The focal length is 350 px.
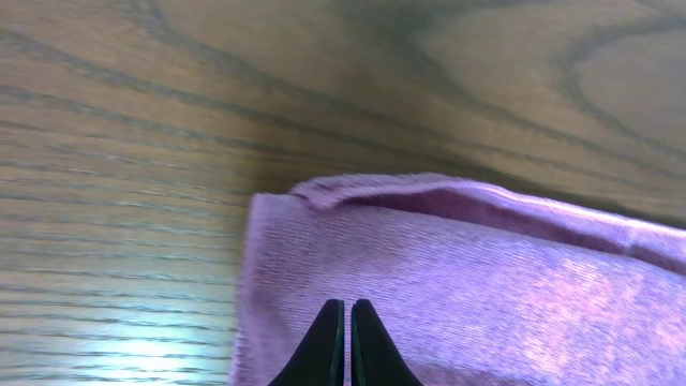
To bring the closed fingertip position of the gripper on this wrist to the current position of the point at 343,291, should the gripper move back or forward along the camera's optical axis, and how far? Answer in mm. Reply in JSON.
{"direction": "forward", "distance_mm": 40}

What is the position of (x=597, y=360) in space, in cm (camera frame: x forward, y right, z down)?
(16.8, 12.3, 8.2)

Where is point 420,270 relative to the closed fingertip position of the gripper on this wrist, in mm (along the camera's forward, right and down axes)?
(45, 31, -3)

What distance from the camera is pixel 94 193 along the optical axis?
0.126m

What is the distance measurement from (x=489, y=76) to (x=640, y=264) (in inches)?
4.65

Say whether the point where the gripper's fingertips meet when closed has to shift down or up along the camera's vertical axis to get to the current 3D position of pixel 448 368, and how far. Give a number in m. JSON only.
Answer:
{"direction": "down", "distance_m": 0.042}

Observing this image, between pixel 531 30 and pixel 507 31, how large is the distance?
14mm

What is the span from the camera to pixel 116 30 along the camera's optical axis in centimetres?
12.7

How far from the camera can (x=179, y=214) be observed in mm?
133

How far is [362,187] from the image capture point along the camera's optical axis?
136 mm

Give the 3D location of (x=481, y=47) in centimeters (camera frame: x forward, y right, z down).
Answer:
(16.4, 6.4, -6.9)

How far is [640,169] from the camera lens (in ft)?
0.617

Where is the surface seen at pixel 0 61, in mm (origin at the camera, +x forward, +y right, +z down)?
(119, -119, -46)

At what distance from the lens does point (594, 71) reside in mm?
180

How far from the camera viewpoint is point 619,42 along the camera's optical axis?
0.603 feet

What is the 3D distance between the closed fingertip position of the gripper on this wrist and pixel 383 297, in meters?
0.047

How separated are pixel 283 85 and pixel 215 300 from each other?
0.297ft

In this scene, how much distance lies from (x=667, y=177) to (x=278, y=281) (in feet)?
0.717

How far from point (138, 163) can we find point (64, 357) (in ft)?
0.246

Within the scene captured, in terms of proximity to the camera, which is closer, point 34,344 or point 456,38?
point 34,344

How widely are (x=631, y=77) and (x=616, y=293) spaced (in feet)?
0.378

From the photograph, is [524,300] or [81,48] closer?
[81,48]

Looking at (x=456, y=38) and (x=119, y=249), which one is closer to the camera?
(x=119, y=249)

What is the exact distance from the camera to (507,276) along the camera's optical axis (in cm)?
14.9

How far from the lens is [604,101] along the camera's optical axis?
0.182 m
